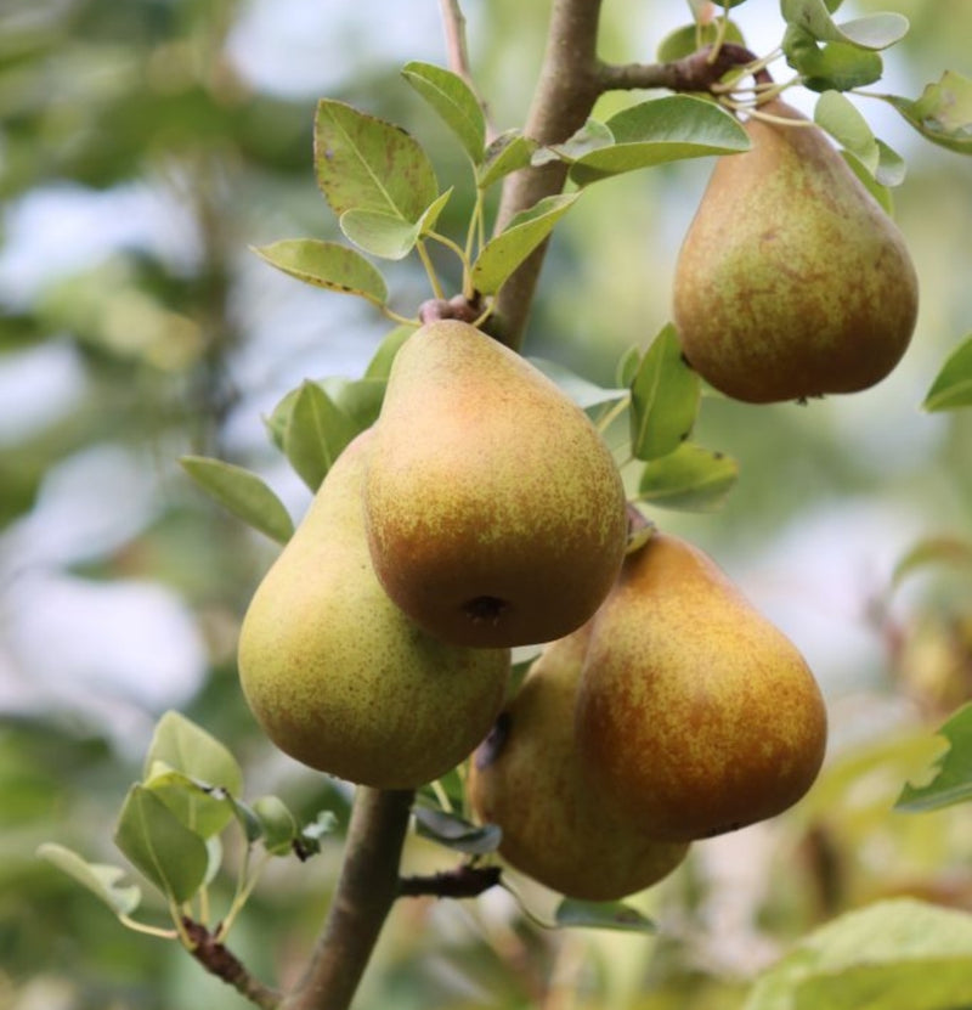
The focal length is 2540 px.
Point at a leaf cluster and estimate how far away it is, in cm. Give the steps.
Pixel: (190, 833)
Edge pixels: (83, 884), (328, 811)
Size in the image = sqrt((328 - 83)^2 + (884 - 811)^2) = 256 px
True size ≈ 7.5 cm
Distance = focal length * true size / size in the image = 2540 * 7.5 / 256 = 74.4 cm
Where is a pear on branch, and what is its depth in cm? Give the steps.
Pixel: (359, 655)
Edge pixels: (295, 534), (424, 782)
Size in the image = sqrt((424 - 295)^2 + (782 - 534)^2) = 280 px
True size ≈ 7.3 cm
Distance = focal length * true size / size in the image = 2540 * 7.3 / 280 = 66.2 cm
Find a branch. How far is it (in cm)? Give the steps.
Pixel: (568, 114)
Edge pixels: (487, 328), (599, 0)
Size in the image = sqrt((599 - 487)^2 + (328 - 0)^2) = 347 px
True size ≈ 9.8 cm
Distance = focal length * true size / size in the image = 2540 * 9.8 / 347 = 71.7 cm
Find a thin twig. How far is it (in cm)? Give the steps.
Pixel: (451, 882)
Edge pixels: (399, 890), (499, 875)
Size in the image = sqrt((499 - 399)^2 + (890 - 875)^2) = 101 px
True size ≈ 3.0 cm
Distance = focal length * true size / size in the image = 2540 * 3.0 / 101 = 75.4 cm
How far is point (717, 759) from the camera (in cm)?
68.0
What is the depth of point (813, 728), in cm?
69.2
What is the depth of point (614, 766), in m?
0.697
